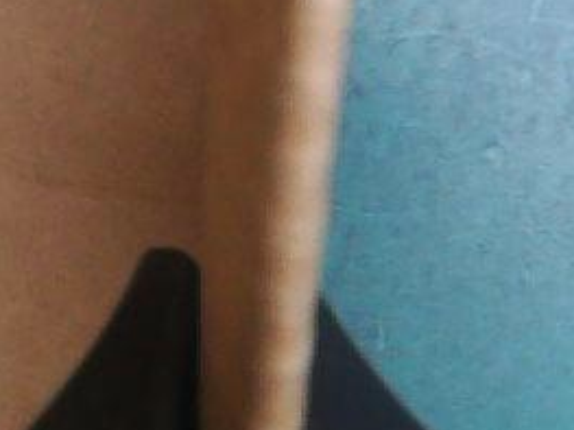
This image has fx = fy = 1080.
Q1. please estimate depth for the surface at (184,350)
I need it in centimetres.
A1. approx. 9.8 centimetres

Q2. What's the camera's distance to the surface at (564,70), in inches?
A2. approx. 8.3 inches

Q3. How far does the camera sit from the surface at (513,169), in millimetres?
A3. approx. 214 millimetres

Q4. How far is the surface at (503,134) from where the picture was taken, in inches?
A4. approx. 8.4 inches

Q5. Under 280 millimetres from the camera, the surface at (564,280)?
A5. yep

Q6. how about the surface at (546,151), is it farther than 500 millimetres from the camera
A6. nope

